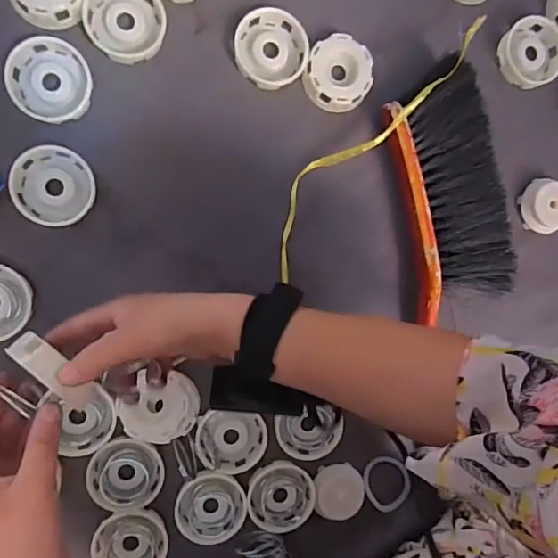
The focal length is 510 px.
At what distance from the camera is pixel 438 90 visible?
0.434 meters

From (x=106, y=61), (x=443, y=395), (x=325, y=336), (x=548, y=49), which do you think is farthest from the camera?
(x=548, y=49)

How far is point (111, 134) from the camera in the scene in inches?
17.34

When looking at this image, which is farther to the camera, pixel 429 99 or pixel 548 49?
pixel 548 49

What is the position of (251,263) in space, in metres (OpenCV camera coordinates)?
(-0.024, -0.014, 0.466)

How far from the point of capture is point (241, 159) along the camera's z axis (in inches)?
18.43

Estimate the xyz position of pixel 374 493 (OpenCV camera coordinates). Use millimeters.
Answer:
(91, 203, 474)

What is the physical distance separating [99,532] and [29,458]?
0.536 ft

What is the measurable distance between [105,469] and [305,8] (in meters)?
0.435

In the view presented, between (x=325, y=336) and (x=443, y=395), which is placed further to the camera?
(x=325, y=336)

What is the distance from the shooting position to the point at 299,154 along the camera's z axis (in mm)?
468

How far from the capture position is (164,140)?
1.497 ft

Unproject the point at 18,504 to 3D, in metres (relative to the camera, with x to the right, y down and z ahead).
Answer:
(-0.153, 0.133, 0.299)

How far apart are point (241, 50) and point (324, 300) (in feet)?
0.746

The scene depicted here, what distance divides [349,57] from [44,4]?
0.246 meters

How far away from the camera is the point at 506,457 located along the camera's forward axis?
0.819 feet

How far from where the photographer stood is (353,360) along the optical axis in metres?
0.322

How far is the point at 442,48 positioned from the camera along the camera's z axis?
0.464 m

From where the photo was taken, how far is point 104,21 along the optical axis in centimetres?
42.9

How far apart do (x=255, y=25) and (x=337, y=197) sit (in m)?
0.162

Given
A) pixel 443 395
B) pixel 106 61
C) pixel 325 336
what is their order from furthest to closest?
pixel 106 61
pixel 325 336
pixel 443 395

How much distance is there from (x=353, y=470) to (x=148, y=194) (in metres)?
0.312
